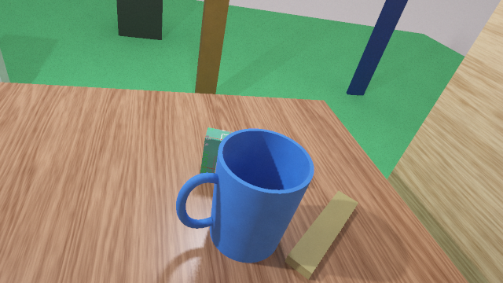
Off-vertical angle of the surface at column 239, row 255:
3 deg
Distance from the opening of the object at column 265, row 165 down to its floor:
12 cm
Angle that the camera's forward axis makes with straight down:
54 deg
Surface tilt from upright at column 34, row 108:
90 deg
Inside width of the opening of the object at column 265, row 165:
9 cm
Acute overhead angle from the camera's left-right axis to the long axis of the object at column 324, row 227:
53 deg
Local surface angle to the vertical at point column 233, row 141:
2 deg
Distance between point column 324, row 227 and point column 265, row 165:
11 cm
